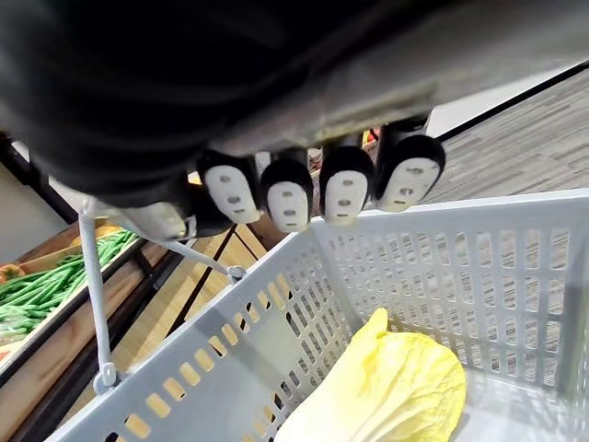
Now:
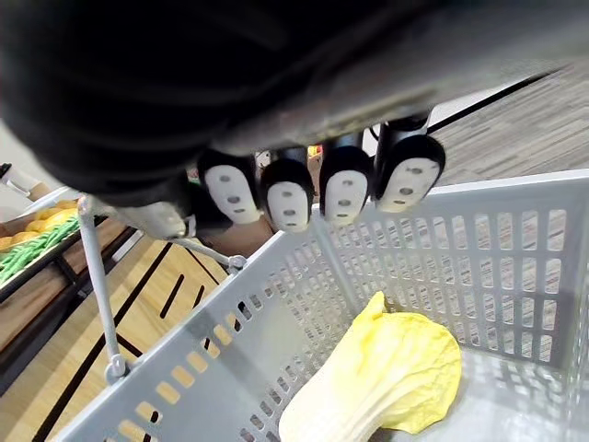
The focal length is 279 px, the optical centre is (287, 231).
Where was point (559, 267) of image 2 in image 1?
out of view
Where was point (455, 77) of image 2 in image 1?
on the gripper
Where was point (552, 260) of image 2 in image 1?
out of view
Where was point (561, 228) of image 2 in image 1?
out of view
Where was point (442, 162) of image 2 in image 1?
on the gripper
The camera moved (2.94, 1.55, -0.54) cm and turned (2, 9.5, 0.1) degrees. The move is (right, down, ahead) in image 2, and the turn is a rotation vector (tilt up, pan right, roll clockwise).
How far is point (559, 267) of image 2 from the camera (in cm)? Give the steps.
Match in image 1: out of view, so can't triangulate
Estimated depth ~ 18.0 cm
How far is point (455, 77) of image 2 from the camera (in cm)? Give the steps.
Match in image 1: it moves with the camera, so can't triangulate
Estimated depth ~ 4.5 cm
